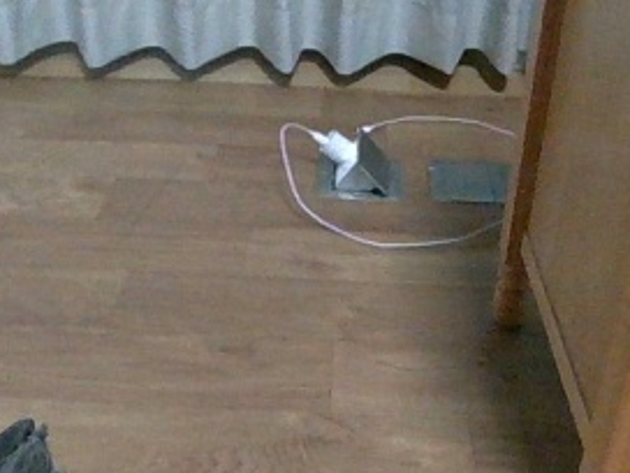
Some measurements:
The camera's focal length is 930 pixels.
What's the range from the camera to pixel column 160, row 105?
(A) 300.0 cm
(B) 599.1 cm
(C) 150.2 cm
C
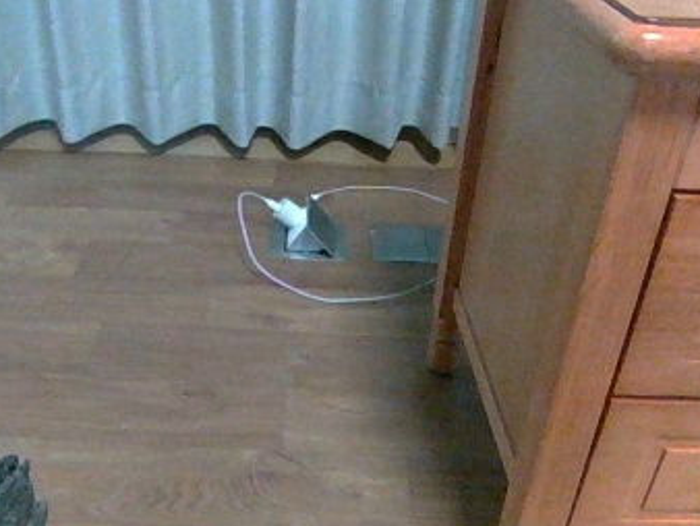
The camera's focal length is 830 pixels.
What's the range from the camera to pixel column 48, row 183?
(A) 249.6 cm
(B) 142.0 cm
B
